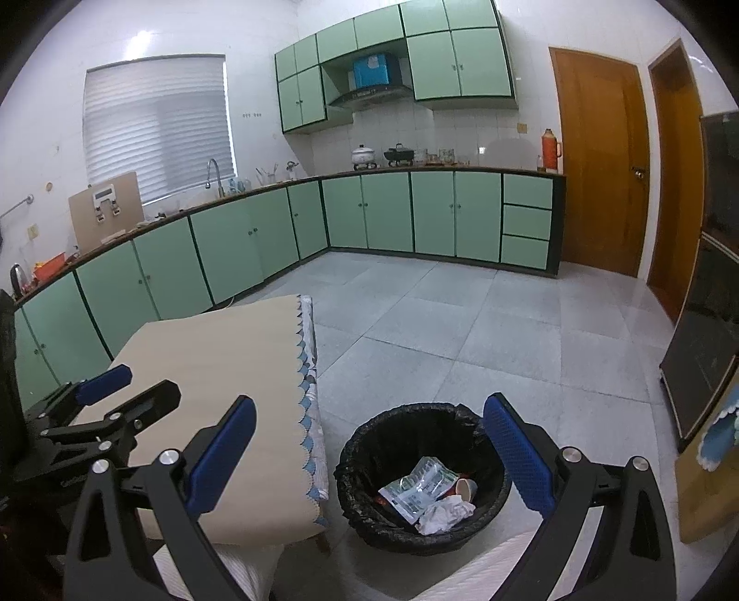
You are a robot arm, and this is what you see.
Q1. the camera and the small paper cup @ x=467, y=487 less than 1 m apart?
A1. yes

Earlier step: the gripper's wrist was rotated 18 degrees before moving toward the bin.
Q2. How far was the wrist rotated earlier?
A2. The wrist was rotated 18 degrees.

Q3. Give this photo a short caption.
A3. Gripper near a trash bin in a kitchen

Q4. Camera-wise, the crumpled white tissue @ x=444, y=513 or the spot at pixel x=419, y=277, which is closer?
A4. the crumpled white tissue @ x=444, y=513

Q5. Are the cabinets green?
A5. Yes, they're light green.

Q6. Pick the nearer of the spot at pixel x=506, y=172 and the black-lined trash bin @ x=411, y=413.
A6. the black-lined trash bin @ x=411, y=413

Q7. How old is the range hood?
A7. The photo can't show how old the range hood is.

